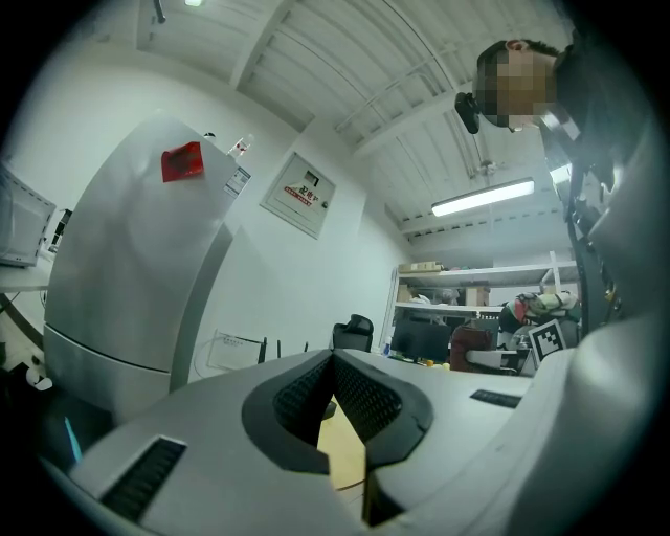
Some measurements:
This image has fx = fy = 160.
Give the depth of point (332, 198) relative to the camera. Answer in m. 1.30
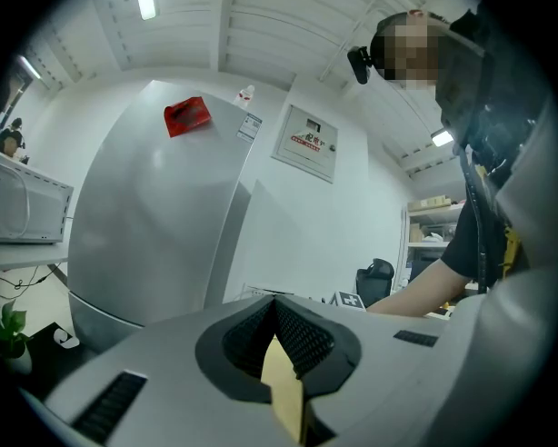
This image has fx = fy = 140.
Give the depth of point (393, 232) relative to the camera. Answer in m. 1.48
